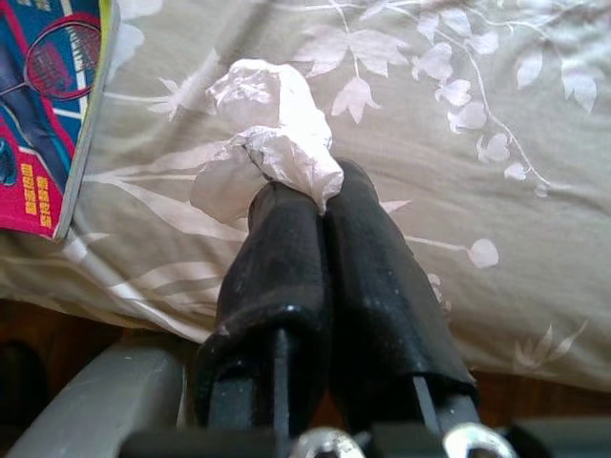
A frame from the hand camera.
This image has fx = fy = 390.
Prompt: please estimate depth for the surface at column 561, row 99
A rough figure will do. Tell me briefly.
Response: Close to 28 centimeters.

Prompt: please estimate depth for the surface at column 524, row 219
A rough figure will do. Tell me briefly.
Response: Close to 28 centimeters.

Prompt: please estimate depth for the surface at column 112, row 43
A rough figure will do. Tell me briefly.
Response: Close to 24 centimeters.

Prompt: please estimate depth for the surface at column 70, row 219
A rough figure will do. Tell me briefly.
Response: Close to 23 centimeters.

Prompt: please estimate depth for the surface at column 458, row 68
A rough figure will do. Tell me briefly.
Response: Close to 28 centimeters.

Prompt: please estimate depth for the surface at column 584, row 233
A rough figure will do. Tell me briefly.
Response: Close to 28 centimeters.

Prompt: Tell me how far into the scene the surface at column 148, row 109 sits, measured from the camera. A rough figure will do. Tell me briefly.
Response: 24 centimeters from the camera.

